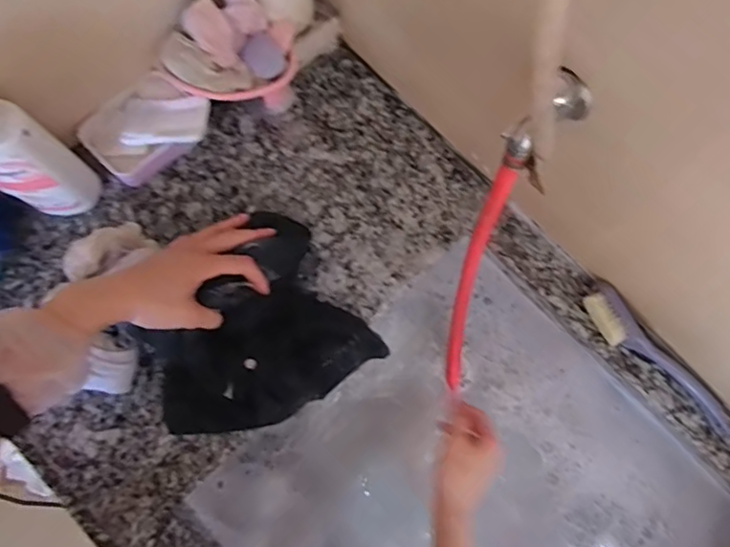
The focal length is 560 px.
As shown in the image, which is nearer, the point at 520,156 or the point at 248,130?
the point at 520,156

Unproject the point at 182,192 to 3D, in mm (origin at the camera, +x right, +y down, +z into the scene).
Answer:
(-221, -99, 698)

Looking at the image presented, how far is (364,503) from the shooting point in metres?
0.722

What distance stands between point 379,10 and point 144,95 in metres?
0.310

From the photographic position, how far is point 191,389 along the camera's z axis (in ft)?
1.946

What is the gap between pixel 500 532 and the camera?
0.716 metres

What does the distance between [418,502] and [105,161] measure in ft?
1.887

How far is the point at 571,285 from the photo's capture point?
665mm

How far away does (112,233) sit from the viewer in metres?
0.649

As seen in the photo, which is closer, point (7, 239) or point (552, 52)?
point (552, 52)

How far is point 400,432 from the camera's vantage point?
72.5 centimetres

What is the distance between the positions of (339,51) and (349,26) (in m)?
0.038

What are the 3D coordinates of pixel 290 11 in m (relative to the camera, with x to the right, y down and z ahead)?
(-0.087, -0.309, 0.666)

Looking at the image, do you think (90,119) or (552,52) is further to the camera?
(90,119)

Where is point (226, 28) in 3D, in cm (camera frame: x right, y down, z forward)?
(-14.9, -26.6, 61.7)

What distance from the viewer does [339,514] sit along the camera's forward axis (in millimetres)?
722

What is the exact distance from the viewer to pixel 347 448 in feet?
2.421

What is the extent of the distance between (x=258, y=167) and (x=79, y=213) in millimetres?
216

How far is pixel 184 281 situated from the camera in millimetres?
532

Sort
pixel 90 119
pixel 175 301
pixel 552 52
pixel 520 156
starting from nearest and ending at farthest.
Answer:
pixel 552 52
pixel 520 156
pixel 175 301
pixel 90 119

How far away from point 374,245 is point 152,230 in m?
0.267

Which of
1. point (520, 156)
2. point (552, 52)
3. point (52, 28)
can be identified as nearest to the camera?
point (552, 52)

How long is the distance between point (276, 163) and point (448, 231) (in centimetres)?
23.2
